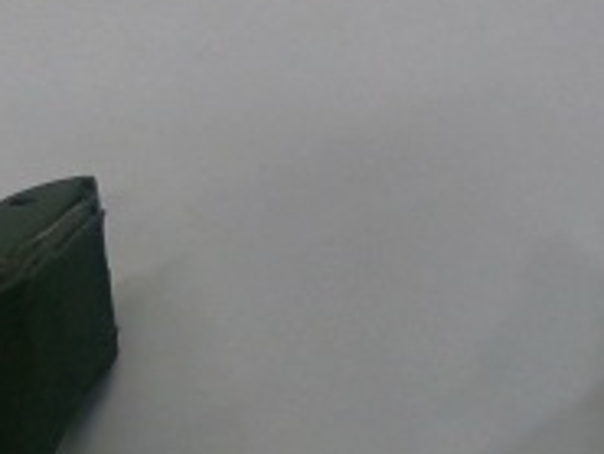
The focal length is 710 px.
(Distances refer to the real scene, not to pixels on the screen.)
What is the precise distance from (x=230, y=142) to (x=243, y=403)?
0.154 feet

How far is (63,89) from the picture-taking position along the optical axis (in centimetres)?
13.1

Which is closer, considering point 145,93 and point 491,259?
point 491,259

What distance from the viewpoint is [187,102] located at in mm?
128

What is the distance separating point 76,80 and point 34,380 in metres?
0.077

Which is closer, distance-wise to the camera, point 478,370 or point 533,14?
point 478,370

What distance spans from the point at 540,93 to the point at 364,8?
0.129 ft

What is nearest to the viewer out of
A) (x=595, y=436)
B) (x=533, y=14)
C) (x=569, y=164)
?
(x=595, y=436)

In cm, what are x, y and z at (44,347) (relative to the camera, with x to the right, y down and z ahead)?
(-2.5, 1.2, 7.1)

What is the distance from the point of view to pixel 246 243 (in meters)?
0.110

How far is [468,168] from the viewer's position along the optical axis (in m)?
0.117

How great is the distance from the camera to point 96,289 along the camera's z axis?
85mm

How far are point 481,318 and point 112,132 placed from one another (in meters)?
0.069

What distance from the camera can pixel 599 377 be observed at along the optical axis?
0.096 meters

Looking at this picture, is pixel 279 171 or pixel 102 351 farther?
pixel 279 171

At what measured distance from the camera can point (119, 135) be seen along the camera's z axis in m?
0.124

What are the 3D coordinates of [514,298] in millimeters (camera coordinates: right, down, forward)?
(31, 11, 103)

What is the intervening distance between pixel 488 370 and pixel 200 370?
40 mm

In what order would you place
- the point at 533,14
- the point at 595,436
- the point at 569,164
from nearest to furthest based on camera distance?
the point at 595,436 → the point at 569,164 → the point at 533,14

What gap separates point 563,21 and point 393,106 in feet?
0.137

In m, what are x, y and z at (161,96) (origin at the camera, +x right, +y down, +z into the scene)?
(-0.025, -0.023, 0.129)

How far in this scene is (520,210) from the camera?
0.112m

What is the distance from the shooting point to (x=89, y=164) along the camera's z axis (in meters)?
0.120
